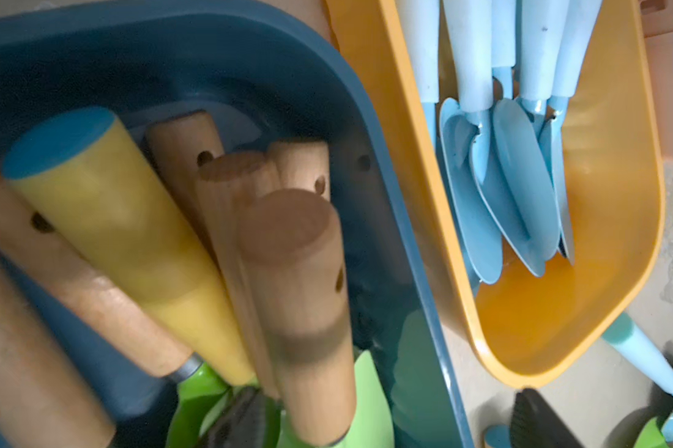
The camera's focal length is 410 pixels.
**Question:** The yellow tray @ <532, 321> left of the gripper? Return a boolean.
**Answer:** false

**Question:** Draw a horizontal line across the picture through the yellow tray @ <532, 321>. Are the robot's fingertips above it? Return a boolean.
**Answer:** false

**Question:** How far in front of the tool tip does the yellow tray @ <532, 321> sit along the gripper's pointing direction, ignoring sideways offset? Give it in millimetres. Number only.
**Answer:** 102

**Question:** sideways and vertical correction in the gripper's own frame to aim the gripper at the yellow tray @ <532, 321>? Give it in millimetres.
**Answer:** right by 74 and down by 78

